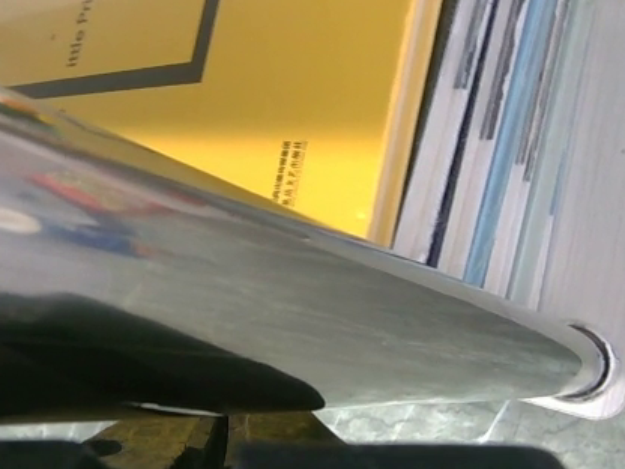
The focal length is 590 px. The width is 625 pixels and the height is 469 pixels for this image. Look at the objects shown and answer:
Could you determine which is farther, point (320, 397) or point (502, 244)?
point (502, 244)

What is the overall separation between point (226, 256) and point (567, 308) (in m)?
0.207

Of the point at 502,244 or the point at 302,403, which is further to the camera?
the point at 502,244

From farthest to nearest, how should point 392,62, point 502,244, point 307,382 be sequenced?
point 502,244 > point 392,62 > point 307,382

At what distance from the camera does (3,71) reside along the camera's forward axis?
209 millimetres

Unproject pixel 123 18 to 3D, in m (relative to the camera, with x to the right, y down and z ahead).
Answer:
(-0.057, -0.065, 0.177)

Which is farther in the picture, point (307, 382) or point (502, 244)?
point (502, 244)

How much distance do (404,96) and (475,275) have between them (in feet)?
0.210

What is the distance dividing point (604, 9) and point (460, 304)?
203 millimetres

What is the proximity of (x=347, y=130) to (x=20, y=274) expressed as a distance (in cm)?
8.8

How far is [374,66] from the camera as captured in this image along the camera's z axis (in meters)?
0.127

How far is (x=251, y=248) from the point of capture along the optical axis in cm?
6.3

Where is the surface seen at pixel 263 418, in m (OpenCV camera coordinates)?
(-0.007, 0.028, 0.087)

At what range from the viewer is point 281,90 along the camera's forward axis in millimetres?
138

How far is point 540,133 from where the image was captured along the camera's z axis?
20.3 cm

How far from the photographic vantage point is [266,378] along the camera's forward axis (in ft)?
0.279

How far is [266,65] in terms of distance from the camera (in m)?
0.142

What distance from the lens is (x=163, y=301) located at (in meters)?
0.061

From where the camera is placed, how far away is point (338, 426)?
347 millimetres

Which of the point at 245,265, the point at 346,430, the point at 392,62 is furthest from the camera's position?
the point at 346,430

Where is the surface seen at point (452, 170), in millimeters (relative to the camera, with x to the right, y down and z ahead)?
(34, -15, 150)

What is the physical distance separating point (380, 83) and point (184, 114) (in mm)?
55

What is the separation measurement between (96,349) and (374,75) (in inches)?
3.43
